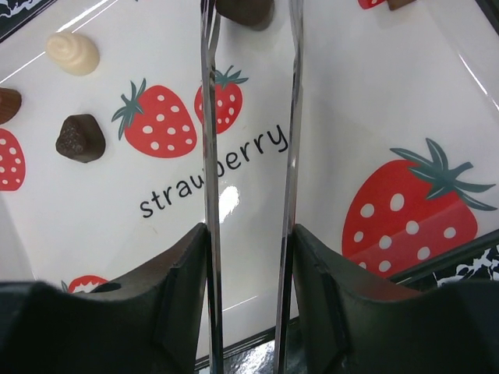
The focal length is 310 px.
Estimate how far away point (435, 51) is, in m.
0.166
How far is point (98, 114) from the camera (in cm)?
21.3
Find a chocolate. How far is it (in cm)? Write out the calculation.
Position in the image: (80, 142)
Edge pixels: (75, 160), (91, 115)
Apparent span = sqrt((91 - 75)**2 + (160 - 115)**2) = 48 px
Physical span ~ 3.3 cm
Depth = focal length * physical span / apparent span = 310 * 3.3 / 48 = 21.3 cm
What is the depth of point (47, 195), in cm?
22.1
